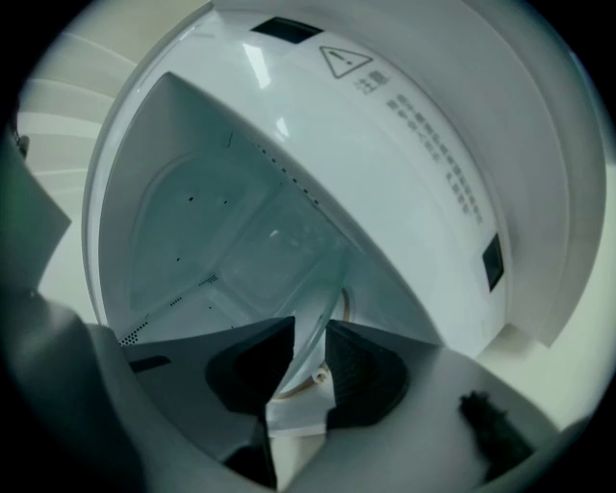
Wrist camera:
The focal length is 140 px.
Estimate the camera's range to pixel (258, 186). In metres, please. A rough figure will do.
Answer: 0.20m.
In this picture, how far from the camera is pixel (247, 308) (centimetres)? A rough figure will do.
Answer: 32cm.
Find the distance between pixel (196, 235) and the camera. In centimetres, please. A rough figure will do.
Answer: 17cm.
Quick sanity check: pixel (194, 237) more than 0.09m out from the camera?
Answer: Yes.
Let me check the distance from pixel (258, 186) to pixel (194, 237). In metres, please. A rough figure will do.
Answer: 0.12m.
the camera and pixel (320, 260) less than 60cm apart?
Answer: Yes.
